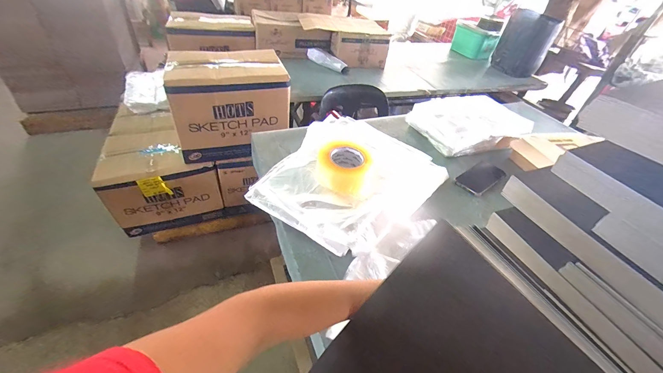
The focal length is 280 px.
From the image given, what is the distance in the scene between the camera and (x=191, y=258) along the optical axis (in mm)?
1751

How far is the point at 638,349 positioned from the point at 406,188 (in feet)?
1.486

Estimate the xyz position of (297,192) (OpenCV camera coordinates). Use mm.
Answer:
(-75, 13, 631)

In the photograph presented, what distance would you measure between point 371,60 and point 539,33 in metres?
1.226

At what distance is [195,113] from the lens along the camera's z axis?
118.6cm

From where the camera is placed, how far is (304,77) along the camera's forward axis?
1792mm

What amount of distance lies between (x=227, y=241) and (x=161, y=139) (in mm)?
750

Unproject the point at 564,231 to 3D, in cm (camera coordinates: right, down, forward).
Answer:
(31.4, 6.0, 37.8)

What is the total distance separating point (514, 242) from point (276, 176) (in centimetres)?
48.8

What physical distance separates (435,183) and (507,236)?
1.094ft

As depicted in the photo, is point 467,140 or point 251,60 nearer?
point 467,140

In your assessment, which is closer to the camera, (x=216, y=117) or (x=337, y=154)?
(x=337, y=154)

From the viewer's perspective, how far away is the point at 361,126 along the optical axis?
86.3cm

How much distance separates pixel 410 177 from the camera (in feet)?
2.446

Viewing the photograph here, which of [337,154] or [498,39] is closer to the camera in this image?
[337,154]

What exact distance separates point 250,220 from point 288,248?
1.144 m

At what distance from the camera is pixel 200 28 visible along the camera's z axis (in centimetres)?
184.0

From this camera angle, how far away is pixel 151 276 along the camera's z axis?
1770mm

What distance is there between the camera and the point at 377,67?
188.0cm

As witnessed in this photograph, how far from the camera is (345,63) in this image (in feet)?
6.016

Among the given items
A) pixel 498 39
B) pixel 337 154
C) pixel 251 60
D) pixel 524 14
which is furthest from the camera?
pixel 498 39

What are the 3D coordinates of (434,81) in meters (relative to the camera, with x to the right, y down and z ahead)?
(0.685, -0.693, 1.863)

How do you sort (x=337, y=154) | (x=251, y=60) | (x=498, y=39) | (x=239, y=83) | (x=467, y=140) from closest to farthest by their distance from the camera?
1. (x=337, y=154)
2. (x=467, y=140)
3. (x=239, y=83)
4. (x=251, y=60)
5. (x=498, y=39)
